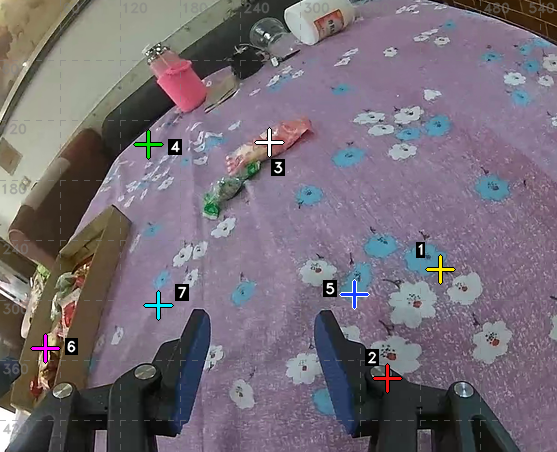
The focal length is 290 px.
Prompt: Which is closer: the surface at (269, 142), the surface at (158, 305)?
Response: the surface at (158, 305)

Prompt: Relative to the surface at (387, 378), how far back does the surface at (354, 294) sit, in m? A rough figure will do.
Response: approximately 0.08 meters

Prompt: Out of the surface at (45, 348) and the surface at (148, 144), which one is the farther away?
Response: the surface at (148, 144)

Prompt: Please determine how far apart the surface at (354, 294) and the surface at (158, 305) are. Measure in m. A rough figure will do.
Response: approximately 0.17 meters

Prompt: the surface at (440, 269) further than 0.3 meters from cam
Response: no

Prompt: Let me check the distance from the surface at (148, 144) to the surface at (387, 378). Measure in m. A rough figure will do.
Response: approximately 0.68 meters

